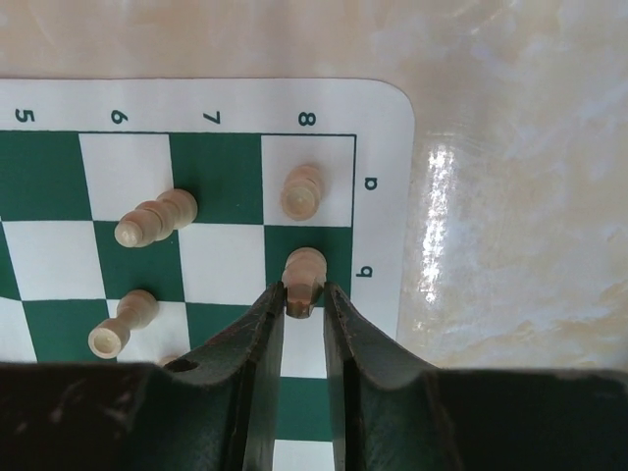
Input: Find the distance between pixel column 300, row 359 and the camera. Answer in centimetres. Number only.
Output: 18
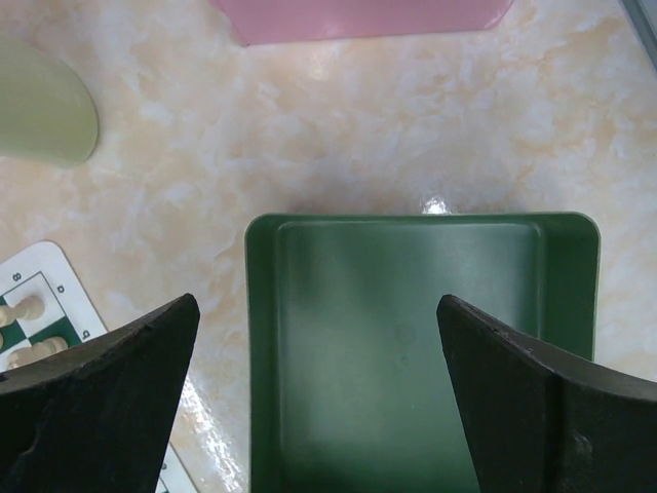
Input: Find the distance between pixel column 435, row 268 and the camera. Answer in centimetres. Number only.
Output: 27
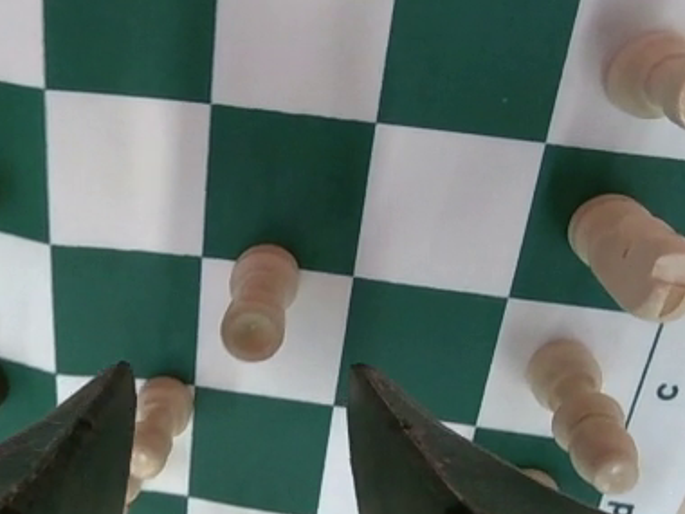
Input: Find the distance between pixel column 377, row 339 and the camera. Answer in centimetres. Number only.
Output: 18
